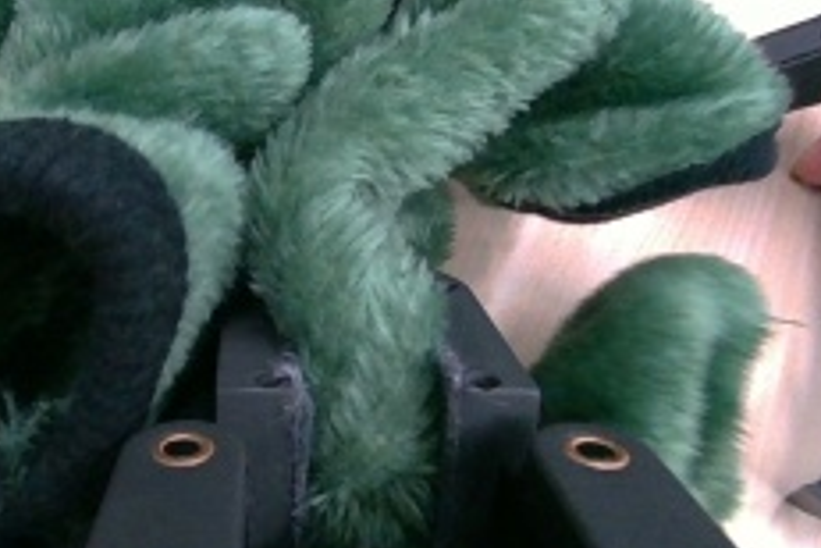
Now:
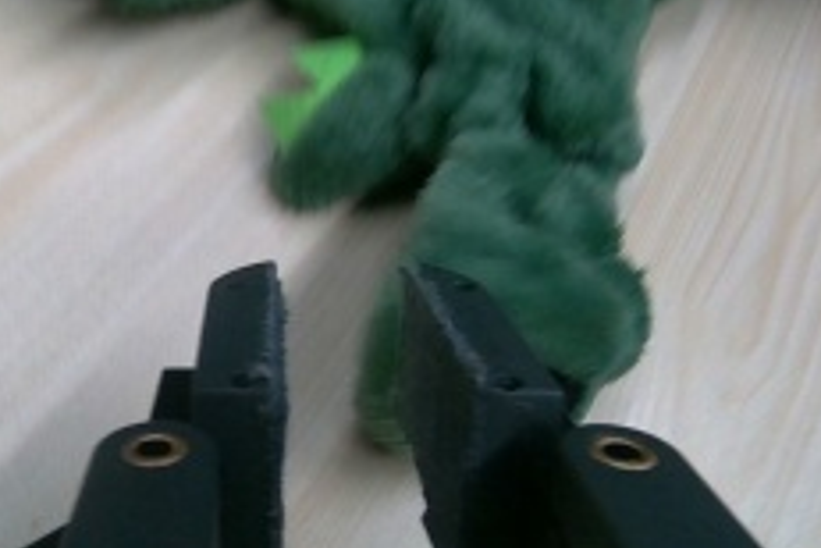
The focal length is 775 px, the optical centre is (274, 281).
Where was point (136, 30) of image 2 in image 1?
hidden
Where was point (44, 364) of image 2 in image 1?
out of view
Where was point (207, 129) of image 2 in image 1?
out of view
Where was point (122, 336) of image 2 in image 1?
out of view
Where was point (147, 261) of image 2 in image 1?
out of view
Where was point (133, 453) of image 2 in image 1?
on the gripper
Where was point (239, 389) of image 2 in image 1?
on the gripper
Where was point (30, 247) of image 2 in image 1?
out of view
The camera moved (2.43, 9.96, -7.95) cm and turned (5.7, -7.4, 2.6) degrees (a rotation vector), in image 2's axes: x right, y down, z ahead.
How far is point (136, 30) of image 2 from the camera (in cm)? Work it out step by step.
Match in image 1: hidden, so can't triangulate
Estimated depth ≈ 19.8 cm
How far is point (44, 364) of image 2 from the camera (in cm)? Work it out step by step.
Match in image 1: out of view, so can't triangulate
Estimated depth ≈ 14.7 cm
